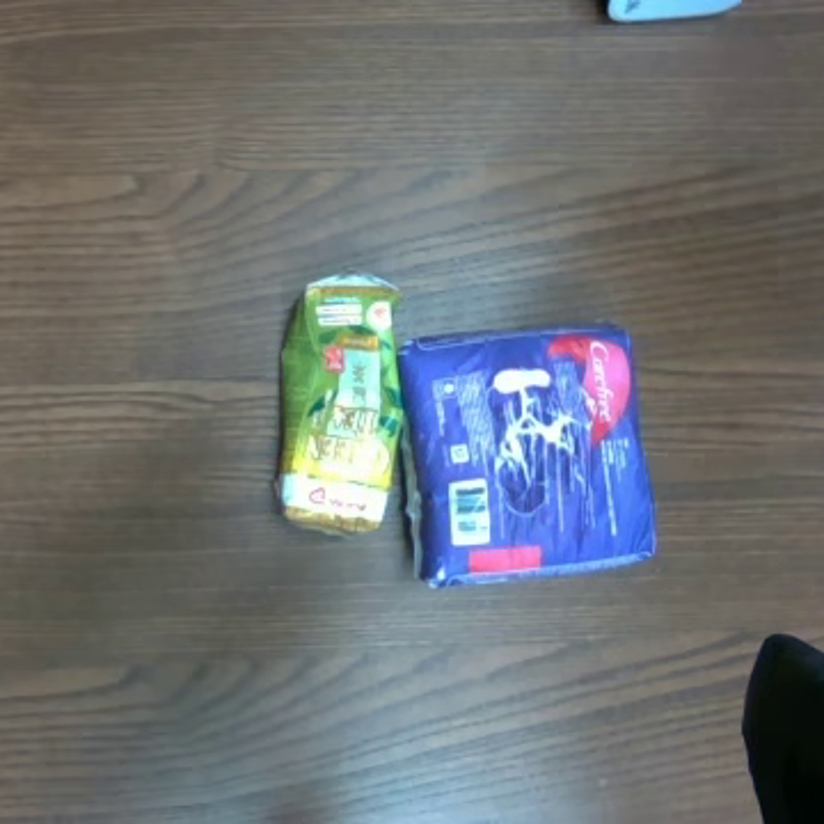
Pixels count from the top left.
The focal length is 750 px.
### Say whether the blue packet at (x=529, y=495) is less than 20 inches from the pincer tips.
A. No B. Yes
B. Yes

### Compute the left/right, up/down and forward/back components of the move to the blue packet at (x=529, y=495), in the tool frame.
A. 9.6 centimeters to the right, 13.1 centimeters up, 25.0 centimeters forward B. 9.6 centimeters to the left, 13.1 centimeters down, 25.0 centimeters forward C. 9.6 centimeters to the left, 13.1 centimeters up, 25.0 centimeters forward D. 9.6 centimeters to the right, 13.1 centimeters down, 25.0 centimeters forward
D. 9.6 centimeters to the right, 13.1 centimeters down, 25.0 centimeters forward

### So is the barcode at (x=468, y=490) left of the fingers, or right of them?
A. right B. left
A. right

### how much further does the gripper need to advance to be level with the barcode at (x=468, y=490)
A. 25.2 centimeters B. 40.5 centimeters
A. 25.2 centimeters

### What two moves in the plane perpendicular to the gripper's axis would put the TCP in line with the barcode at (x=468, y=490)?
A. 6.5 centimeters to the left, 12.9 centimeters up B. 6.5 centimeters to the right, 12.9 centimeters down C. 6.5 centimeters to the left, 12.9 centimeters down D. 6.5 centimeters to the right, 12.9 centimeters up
B. 6.5 centimeters to the right, 12.9 centimeters down

